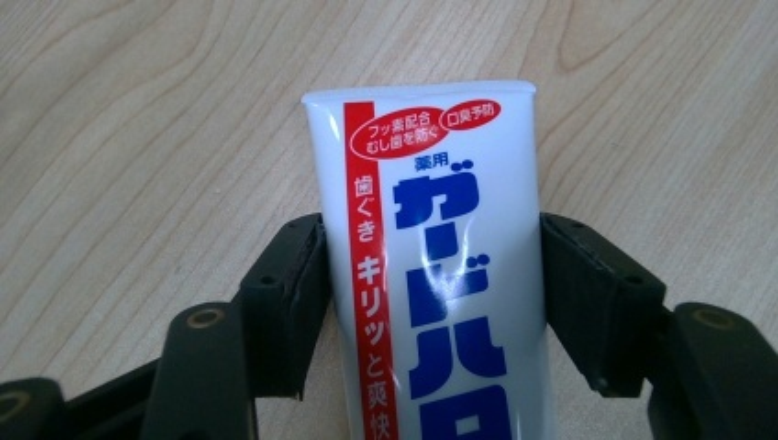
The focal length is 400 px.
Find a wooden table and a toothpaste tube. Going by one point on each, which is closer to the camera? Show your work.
Wooden table: at (138, 138), depth ≈ 11.3 cm
Toothpaste tube: at (441, 266), depth ≈ 8.6 cm
Compare the depths: 8.6 < 11.3
Closer to the camera: toothpaste tube
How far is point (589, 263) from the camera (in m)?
0.07
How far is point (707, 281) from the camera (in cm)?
10.7
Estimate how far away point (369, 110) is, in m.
0.10
